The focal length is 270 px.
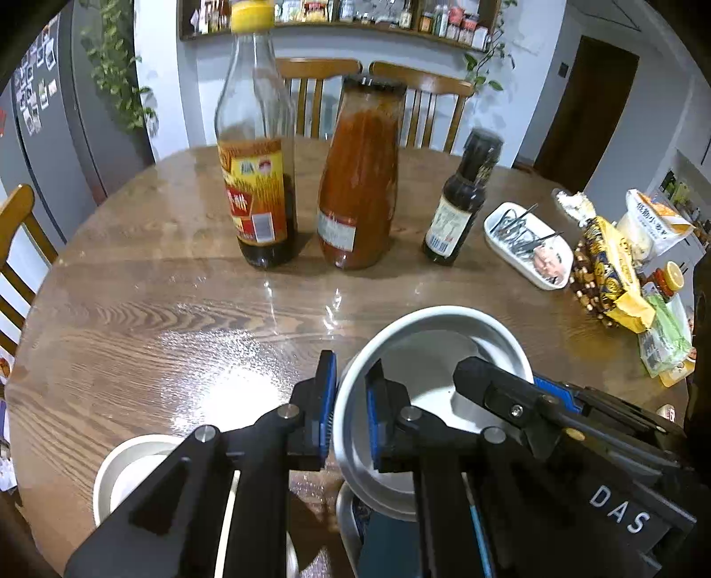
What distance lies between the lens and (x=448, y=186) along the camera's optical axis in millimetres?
244

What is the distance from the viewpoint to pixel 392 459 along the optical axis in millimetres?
66

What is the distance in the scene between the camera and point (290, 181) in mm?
214

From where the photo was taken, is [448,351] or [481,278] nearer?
[448,351]

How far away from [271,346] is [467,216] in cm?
22.1

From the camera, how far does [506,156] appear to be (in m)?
1.305

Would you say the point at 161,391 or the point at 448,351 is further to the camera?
the point at 161,391

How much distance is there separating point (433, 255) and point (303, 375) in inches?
7.54

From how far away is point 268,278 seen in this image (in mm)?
268

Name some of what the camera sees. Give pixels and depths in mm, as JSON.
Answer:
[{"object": "glossy table", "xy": [133, 338], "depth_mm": 203}, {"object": "red sauce jar", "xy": [360, 178], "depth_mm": 201}, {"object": "yellow-capped bottle", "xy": [256, 147], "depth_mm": 169}]

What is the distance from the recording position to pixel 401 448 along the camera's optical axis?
68 millimetres

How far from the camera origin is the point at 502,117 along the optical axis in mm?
1100

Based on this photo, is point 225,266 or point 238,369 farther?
point 225,266

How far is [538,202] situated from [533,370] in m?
0.410

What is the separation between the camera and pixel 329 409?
0.284 feet

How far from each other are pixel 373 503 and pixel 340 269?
0.756ft

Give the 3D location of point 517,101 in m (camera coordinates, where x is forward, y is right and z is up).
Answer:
(1.001, 0.859, 1.010)

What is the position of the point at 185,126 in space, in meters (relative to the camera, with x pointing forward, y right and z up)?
(0.901, -0.790, 0.757)
